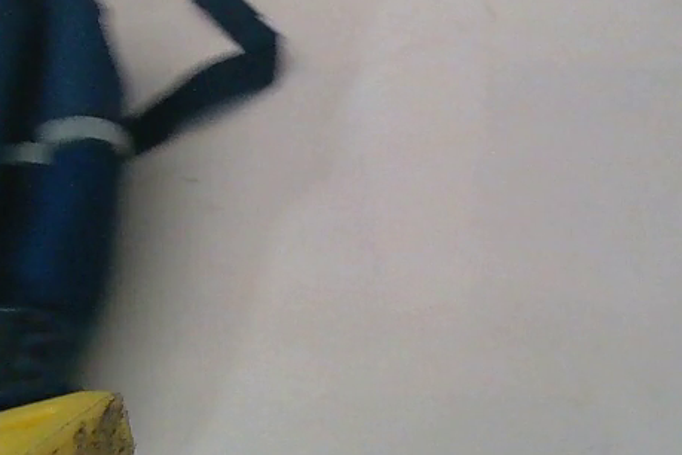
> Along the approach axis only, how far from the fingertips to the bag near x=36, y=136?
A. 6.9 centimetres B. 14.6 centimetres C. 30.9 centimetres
B. 14.6 centimetres
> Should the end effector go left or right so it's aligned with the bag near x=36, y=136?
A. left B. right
A. left
